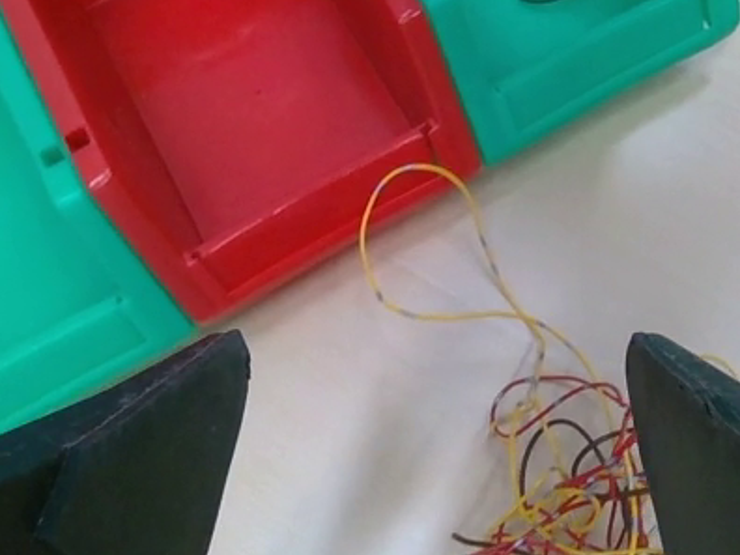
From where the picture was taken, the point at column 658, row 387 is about 12.6 cm away.
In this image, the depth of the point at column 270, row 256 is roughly 26.8 cm.
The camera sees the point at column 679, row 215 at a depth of 28.6 cm.
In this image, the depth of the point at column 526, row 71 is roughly 26.2 cm.
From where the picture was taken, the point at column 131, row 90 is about 33.0 cm away.
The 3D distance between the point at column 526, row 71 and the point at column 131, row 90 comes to 17.3 cm.
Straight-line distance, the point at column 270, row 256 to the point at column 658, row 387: 16.8 cm.
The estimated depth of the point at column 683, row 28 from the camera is 26.8 cm.
